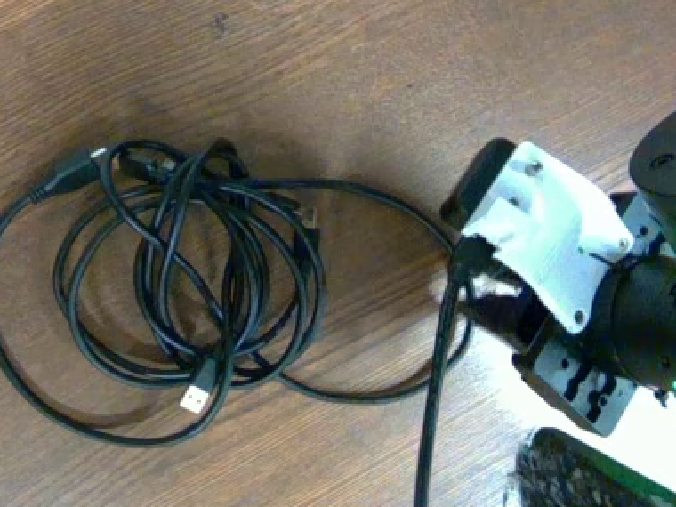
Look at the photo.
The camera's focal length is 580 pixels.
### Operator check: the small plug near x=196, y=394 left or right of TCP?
Left

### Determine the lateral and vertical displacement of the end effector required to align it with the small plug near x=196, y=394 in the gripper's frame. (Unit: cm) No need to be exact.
Left 4 centimeters / down 15 centimeters

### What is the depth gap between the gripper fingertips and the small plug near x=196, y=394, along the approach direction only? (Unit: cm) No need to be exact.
19 centimeters

